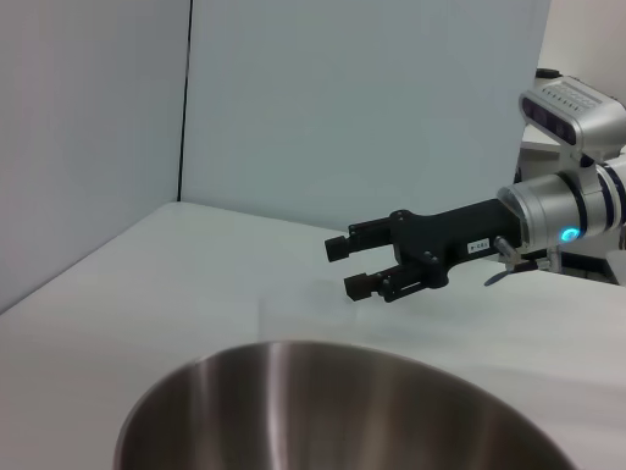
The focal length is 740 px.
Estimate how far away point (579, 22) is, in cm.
241.9
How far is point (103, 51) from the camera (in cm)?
71.4
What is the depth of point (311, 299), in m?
0.709
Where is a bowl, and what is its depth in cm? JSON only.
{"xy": [280, 405], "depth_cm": 42.7}
